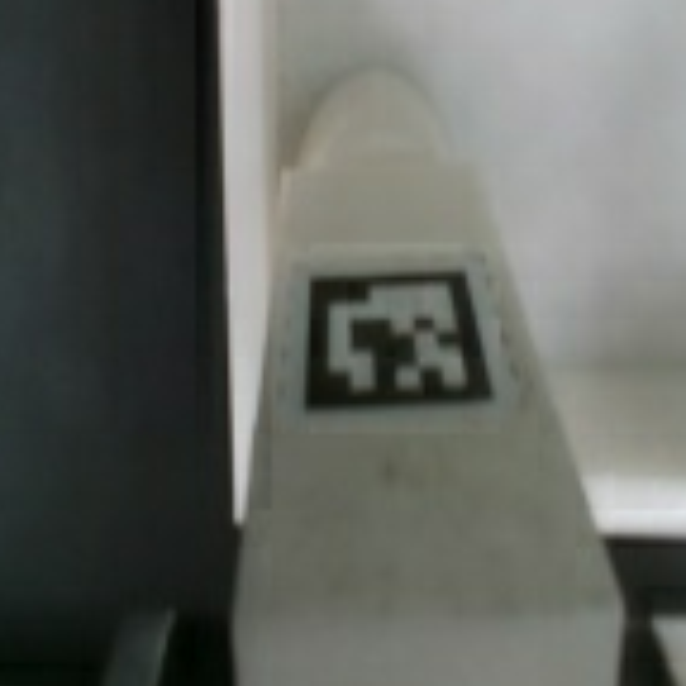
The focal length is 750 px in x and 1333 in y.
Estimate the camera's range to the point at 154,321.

16.1 cm

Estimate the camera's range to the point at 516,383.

8.0 cm

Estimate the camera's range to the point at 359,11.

14.1 cm

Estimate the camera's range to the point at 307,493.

7.0 cm

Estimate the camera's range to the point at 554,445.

7.4 cm

